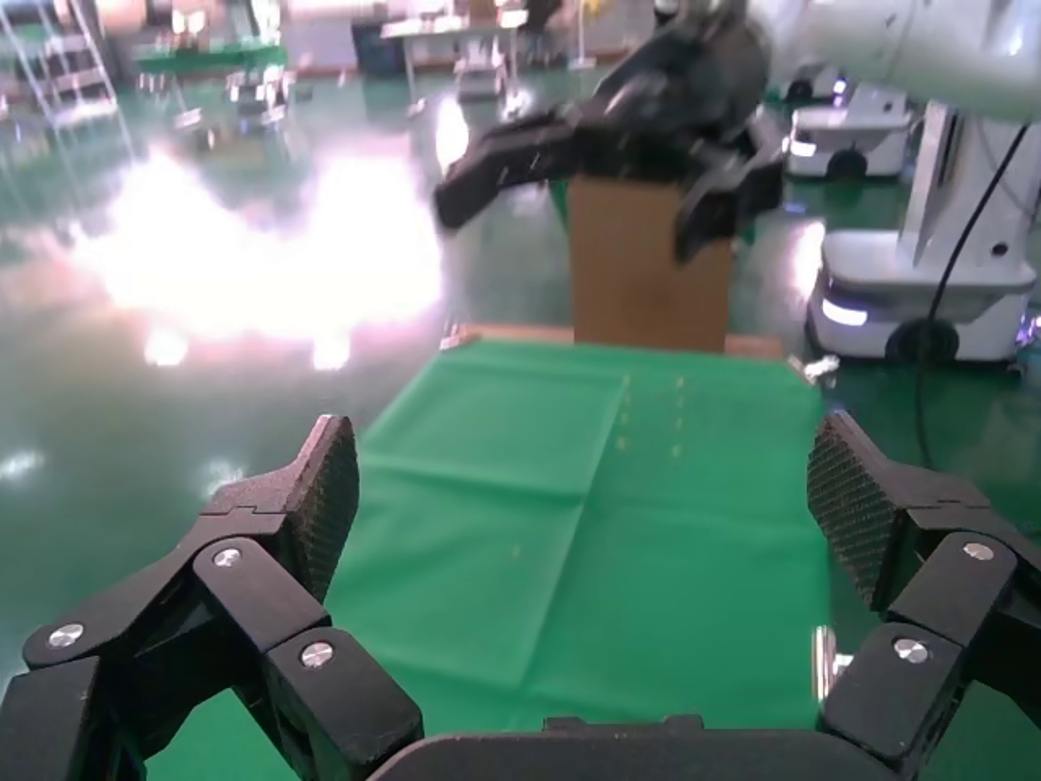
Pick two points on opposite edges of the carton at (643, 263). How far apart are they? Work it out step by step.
Physical span ≈ 39.3 cm
Opposite edges: (571, 259), (731, 270)
Span in pixels = √((731 − 571)² + (270 − 259)²) = 160 px
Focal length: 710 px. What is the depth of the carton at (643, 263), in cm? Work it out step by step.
Depth = focal length × physical span ÷ span in pixels = 710 × 39.3 ÷ 160 = 174.4 cm
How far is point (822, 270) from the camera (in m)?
2.353
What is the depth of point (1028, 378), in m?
2.145
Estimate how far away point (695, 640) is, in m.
0.681
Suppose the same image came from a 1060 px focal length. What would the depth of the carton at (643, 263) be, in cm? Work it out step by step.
Depth = focal length × physical span ÷ span in pixels = 1060 × 39.3 ÷ 160 = 260.4 cm
